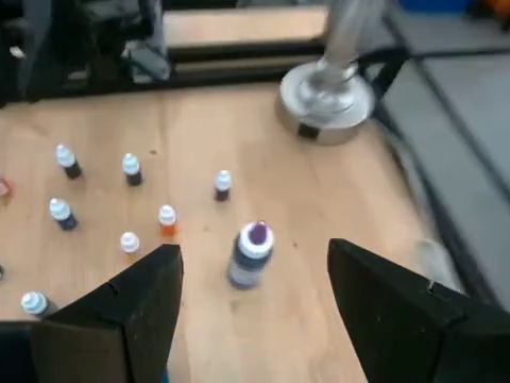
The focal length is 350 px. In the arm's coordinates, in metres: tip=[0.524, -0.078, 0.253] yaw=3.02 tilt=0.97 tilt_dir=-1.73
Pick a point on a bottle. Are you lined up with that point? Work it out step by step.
Bottle: pixel (254, 243)
Spot straight below the gripper: (218, 368)
Error right in the image ~ 0.024 m
Error up in the image ~ 0.079 m
Image right, in the arm's axes = (cos(yaw), sin(yaw)) = (cos(3.02), sin(3.02)) = (-0.993, 0.121)
Image up, in the arm's axes = (-sin(yaw), cos(yaw)) = (-0.121, -0.993)
Move = error right * image right + error up * image up = 0.024 * (-0.993, 0.121) + 0.079 * (-0.121, -0.993) = (-0.033, -0.076) m
New position = tip + move = (0.524, -0.078) + (-0.033, -0.076) = (0.491, -0.154) m
Distance to move = sqrt((-0.033)**2 + (-0.076)**2) = 0.083 m
Lined up (within 0.02 m)? 0.083 >= 0.02, so no
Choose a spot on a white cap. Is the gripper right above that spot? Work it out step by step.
White cap: pixel (129, 238)
Spot straight below the gripper: (218, 368)
Error right in the image ~ -0.089 m
Error up in the image ~ 0.103 m
Image right, in the arm's axes = (cos(yaw), sin(yaw)) = (cos(3.02), sin(3.02)) = (-0.993, 0.121)
Image up, in the arm's axes = (-sin(yaw), cos(yaw)) = (-0.121, -0.993)
Move = error right * image right + error up * image up = -0.089 * (-0.993, 0.121) + 0.103 * (-0.121, -0.993) = (0.076, -0.113) m
New position = tip + move = (0.524, -0.078) + (0.076, -0.113) = (0.600, -0.191) m
Distance to move = sqrt(0.076**2 + (-0.113)**2) = 0.136 m
Lined up (within 0.02 m)? 0.136 >= 0.02, so no
